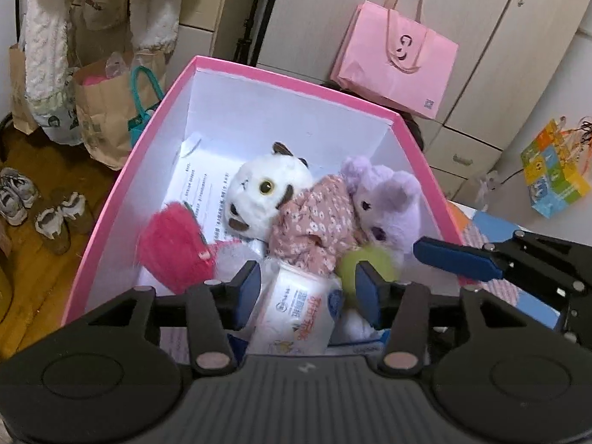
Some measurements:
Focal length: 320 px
Q1. Is more or less of the purple plush found on the photo's right half than on its left half?
A1. more

Q2. Does the right side of the frame lie nearer to the purple plush than the left side does?
A2. yes

